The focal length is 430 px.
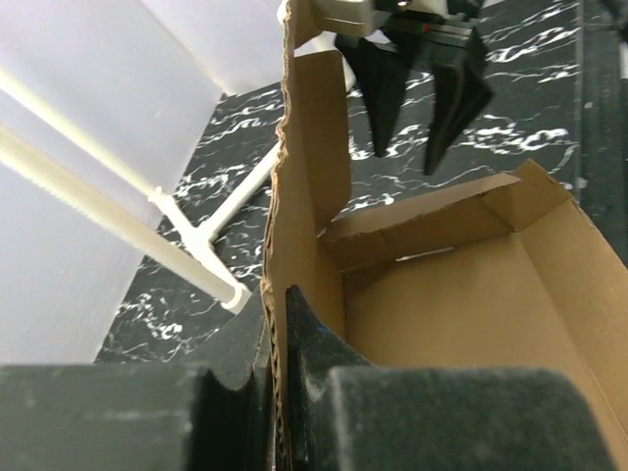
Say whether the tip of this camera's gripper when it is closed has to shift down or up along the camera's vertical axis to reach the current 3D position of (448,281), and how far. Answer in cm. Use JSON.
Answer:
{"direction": "down", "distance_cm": 2.6}

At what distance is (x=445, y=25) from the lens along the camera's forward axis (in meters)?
0.269

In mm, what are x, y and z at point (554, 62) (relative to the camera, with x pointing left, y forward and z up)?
(-284, 516, 205)

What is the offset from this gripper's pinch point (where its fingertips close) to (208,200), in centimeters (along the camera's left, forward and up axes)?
(18.5, 63.0, 8.4)

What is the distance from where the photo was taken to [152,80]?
0.849 meters

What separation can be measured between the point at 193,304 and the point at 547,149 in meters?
0.509

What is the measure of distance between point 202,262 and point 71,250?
0.829ft

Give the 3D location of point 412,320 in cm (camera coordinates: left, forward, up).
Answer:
(-9.7, 42.7, -8.4)

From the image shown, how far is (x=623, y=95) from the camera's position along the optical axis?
0.450m

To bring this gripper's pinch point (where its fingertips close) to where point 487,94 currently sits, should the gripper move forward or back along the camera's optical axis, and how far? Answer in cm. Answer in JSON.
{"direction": "forward", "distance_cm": 18.9}

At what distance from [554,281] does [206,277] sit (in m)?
0.355

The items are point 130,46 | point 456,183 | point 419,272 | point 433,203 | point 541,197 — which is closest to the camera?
point 541,197

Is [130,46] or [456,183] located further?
[130,46]

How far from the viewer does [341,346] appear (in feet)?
0.285

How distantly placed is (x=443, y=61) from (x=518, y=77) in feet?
1.078

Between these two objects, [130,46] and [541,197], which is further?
[130,46]

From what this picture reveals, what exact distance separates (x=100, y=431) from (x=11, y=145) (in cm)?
39.0

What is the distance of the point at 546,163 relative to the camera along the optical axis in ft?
1.491

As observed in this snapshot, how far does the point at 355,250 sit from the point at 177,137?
59.8 centimetres

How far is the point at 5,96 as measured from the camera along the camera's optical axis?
0.633 metres

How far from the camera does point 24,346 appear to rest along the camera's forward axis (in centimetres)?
63.7

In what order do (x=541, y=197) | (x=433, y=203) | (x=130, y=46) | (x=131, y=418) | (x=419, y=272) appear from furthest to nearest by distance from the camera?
(x=130, y=46) → (x=419, y=272) → (x=433, y=203) → (x=541, y=197) → (x=131, y=418)

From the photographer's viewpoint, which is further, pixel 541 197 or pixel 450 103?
pixel 541 197

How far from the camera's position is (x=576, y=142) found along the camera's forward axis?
1.472 ft

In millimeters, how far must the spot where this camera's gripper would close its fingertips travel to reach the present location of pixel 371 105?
241

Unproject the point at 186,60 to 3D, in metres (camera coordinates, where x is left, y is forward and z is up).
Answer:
(0.280, 0.917, 0.385)

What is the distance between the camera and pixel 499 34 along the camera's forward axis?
590 millimetres
